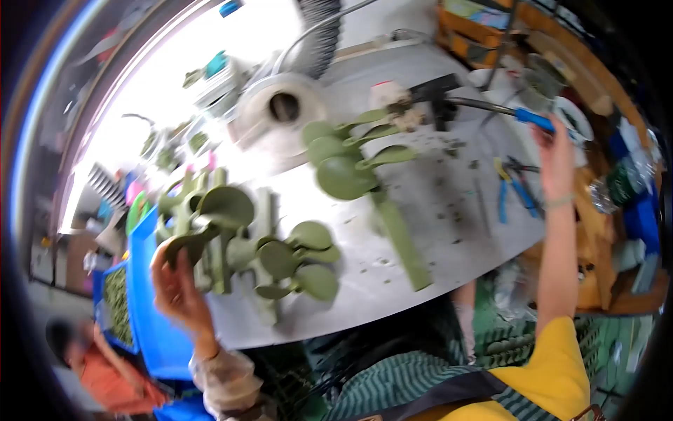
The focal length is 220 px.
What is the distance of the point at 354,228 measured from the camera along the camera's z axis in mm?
446

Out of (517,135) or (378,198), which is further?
(517,135)

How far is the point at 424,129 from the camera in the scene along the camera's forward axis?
0.48 metres

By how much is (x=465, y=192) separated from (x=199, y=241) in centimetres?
49.2

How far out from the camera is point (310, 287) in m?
0.40

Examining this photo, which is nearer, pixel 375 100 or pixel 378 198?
pixel 378 198

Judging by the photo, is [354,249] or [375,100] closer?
[354,249]

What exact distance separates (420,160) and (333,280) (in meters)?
0.32

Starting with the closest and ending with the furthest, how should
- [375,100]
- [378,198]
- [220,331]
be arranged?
1. [378,198]
2. [220,331]
3. [375,100]

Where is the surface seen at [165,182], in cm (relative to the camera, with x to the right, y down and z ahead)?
(-79.2, -16.6, 68.2)

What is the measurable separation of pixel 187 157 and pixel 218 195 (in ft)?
1.97

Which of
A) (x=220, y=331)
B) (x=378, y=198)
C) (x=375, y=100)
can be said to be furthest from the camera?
(x=375, y=100)

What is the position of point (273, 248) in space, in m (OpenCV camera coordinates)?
(-0.132, 0.049, 0.371)

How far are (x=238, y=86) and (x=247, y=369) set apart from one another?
855 millimetres

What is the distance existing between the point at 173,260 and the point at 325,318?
0.976ft

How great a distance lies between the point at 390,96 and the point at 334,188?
36.7cm

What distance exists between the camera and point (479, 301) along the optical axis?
94.6 cm

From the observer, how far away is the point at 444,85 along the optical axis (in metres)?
0.40

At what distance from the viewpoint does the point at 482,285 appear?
0.92 meters

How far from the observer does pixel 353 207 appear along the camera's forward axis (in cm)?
46.5

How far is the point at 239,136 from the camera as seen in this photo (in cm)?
53.0

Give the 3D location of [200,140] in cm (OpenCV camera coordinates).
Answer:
(-55.6, -30.3, 64.1)

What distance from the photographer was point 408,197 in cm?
43.4
